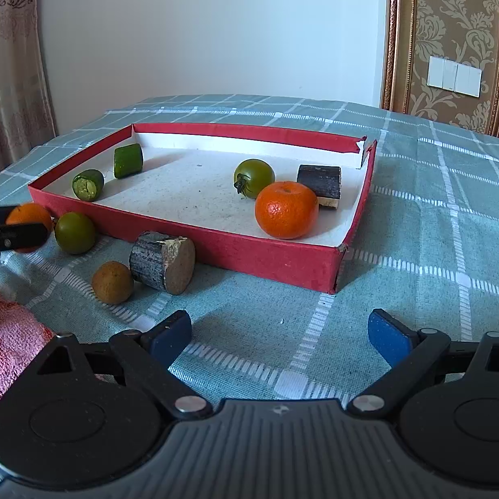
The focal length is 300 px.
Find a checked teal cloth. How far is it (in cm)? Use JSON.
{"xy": [477, 234], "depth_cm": 22.1}
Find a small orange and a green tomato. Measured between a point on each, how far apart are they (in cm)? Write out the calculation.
Small orange: pixel (286, 211), depth ≈ 19.4 cm
Green tomato: pixel (252, 174), depth ≈ 24.1 cm
Gap in the image plane ≈ 4.4 cm
Depth gap = 24.1 − 19.4 = 4.7 cm
Total distance = √(gap in the image plane² + depth gap²) = √(4.4² + 4.7²) = 6.4 cm
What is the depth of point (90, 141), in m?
0.425
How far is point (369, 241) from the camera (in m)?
0.213
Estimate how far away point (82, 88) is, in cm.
83.6
